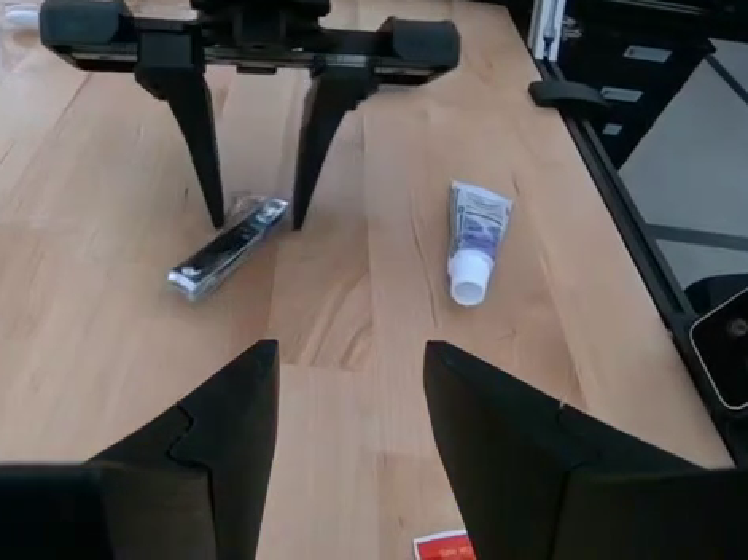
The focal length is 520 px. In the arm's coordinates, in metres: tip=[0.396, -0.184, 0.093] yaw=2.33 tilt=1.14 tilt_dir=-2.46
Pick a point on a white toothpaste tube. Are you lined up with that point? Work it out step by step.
White toothpaste tube: pixel (479, 239)
Where the gripper would land if lowered straight down: (296, 524)
Offset right in the image ≈ 0.080 m
Offset up in the image ≈ 0.122 m
Image right, in the arm's axes = (cos(yaw), sin(yaw)) = (cos(2.33), sin(2.33)) = (-0.688, 0.725)
Image up, in the arm's axes = (-sin(yaw), cos(yaw)) = (-0.725, -0.688)
Move = offset right * image right + offset up * image up = 0.080 * (-0.688, 0.725) + 0.122 * (-0.725, -0.688) = (-0.143, -0.026) m
New position = tip + move = (0.396, -0.184) + (-0.143, -0.026) = (0.253, -0.210) m
Length of the move = sqrt((-0.143)^2 + (-0.026)^2) = 0.145 m
Lined up (within 0.02 m)? 0.145 >= 0.02, so no
